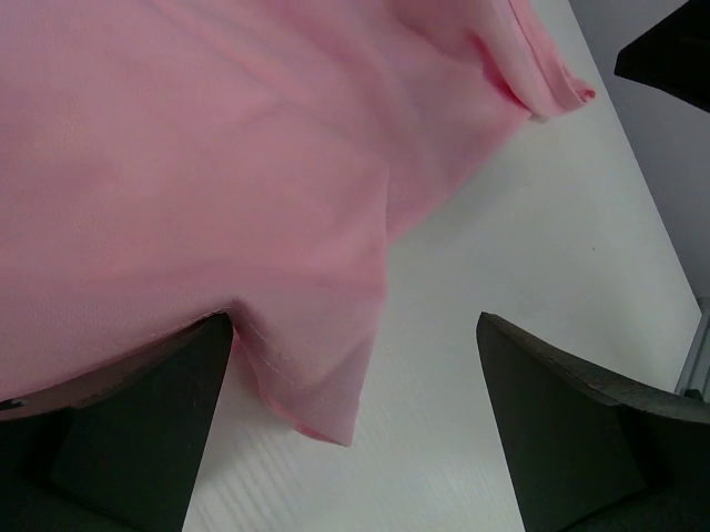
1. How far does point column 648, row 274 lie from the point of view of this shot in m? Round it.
0.48
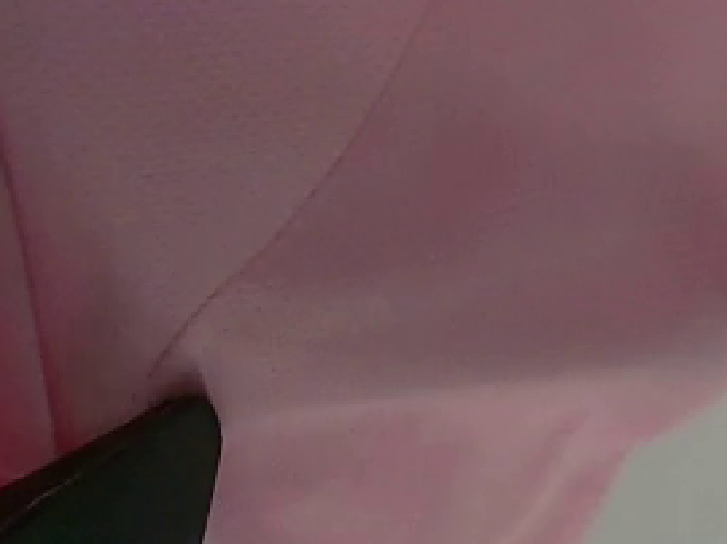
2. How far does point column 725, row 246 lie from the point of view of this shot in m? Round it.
0.18
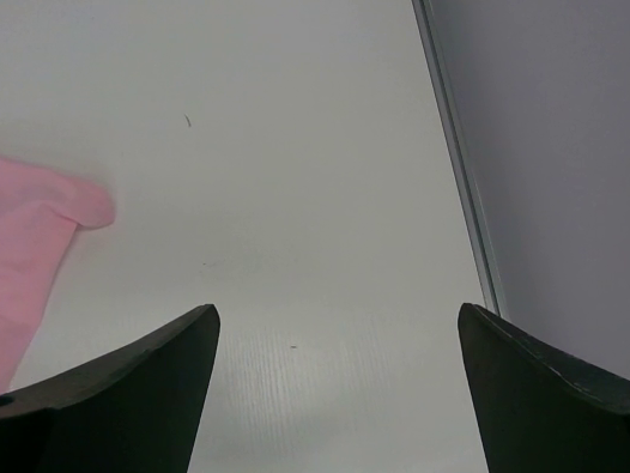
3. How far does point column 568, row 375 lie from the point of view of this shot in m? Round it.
0.08
